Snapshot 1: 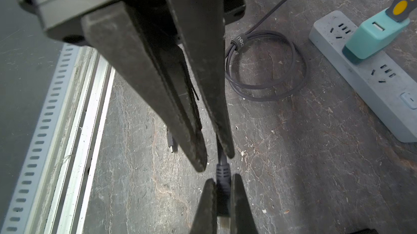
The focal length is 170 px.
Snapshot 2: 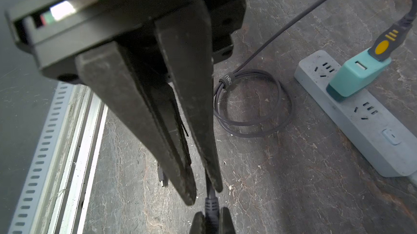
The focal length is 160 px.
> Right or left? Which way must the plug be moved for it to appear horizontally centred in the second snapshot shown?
left
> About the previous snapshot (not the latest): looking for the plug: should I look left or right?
right
